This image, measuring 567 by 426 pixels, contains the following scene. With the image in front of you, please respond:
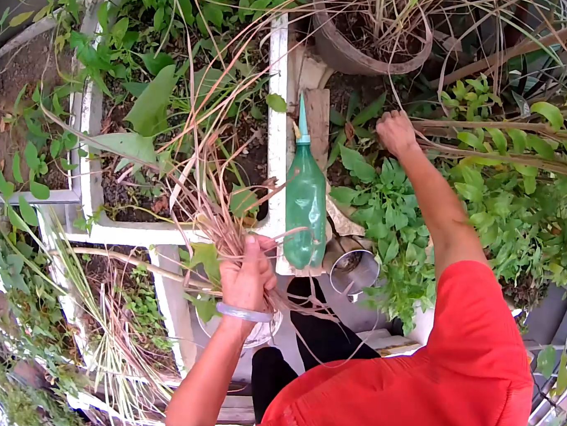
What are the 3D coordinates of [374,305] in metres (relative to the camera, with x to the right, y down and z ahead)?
(0.216, 0.228, 0.561)

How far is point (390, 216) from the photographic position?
51.0cm

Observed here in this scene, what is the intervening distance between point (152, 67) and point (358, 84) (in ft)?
1.767

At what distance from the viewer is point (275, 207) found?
0.453m

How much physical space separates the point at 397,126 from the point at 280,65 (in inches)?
10.08

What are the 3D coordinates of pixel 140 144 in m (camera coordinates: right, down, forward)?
(-0.156, -0.071, 0.238)

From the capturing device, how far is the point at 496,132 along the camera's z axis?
0.894 ft

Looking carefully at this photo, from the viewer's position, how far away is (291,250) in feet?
1.867

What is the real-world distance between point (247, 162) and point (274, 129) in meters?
0.098

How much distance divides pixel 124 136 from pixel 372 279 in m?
0.600

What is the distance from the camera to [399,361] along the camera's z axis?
0.803 ft

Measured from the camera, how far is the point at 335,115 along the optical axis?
1.917ft

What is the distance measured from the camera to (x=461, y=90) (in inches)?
13.05

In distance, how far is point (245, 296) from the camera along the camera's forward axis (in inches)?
10.56

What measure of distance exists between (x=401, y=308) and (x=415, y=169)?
33.2 cm

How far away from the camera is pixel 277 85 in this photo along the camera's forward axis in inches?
15.79

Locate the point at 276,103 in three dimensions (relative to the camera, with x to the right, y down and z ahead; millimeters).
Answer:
(-14, -183, 401)
